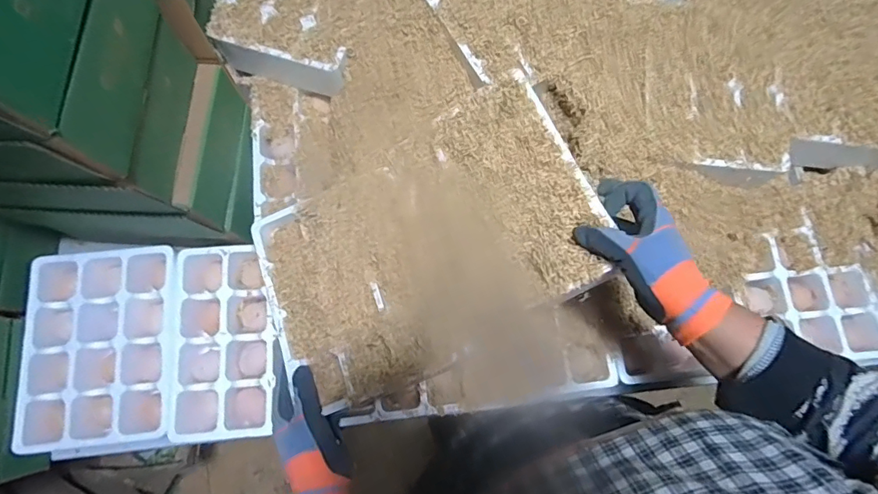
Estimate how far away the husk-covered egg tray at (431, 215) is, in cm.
52.0
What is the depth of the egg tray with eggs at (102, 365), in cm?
61.1
